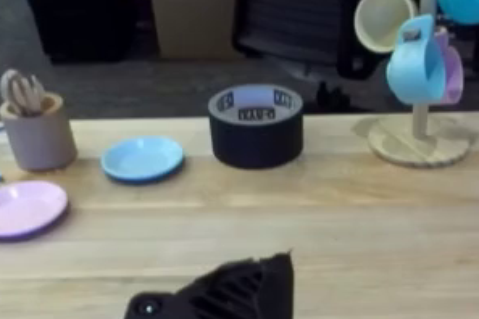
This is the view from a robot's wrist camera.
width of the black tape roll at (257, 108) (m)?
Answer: Roughly 0.089 meters.
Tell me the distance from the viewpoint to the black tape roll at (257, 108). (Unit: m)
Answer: 0.590 meters or so.
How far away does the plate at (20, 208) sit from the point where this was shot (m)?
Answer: I'd say 0.515 meters.
